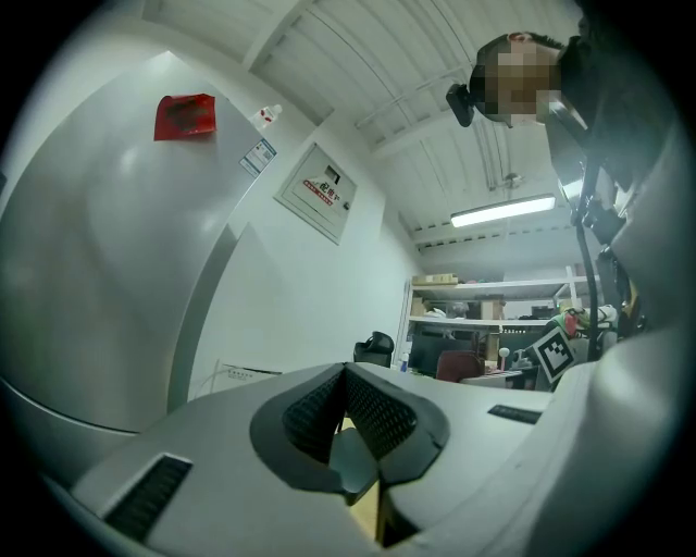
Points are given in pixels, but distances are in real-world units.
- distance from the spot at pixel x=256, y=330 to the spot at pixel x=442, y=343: 161 cm
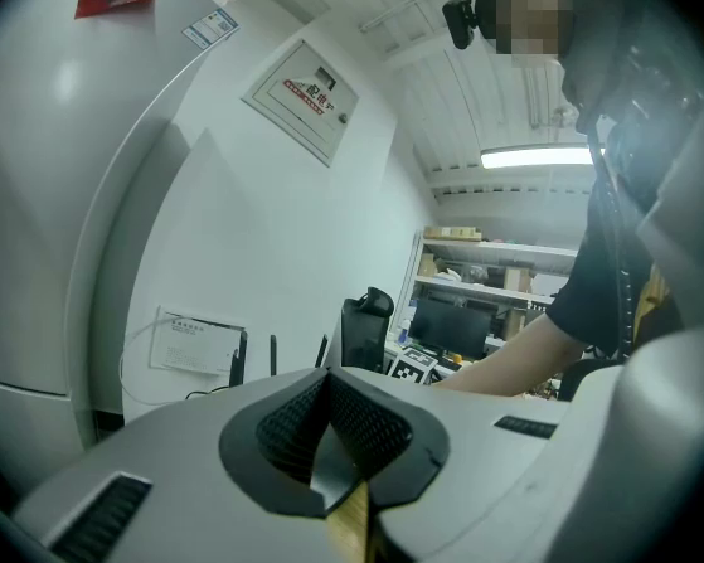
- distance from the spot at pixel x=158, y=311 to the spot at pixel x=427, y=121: 249 cm
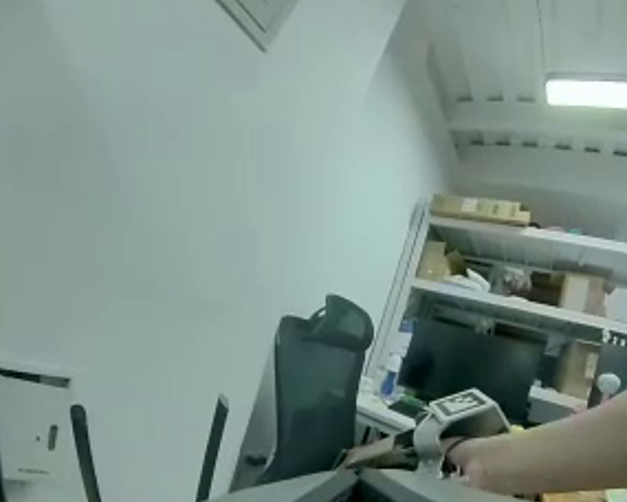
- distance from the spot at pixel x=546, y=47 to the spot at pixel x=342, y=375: 216 cm
